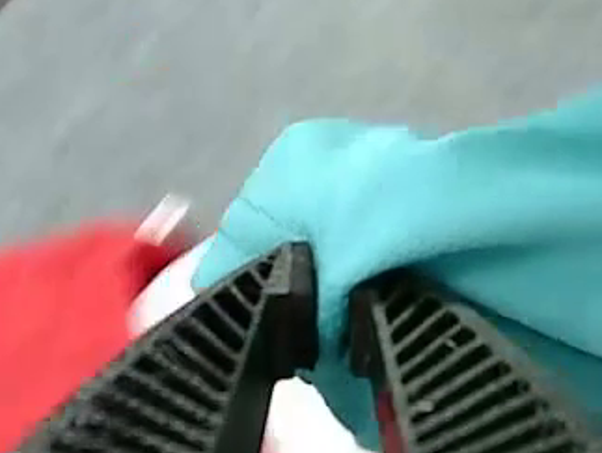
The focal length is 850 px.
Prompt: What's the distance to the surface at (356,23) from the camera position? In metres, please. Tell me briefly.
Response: Somewhere near 0.510 m.

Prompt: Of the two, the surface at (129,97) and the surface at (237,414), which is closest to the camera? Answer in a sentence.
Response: The surface at (237,414) is closest.

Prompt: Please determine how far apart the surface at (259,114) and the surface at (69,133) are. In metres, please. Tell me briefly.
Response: Approximately 0.125 m.

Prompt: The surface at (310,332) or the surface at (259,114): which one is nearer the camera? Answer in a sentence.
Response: The closer one is the surface at (310,332).

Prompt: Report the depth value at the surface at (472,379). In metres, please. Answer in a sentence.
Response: The surface at (472,379) sits about 0.100 m away.

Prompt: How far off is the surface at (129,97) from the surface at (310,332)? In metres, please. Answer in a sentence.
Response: I get 0.431 m.

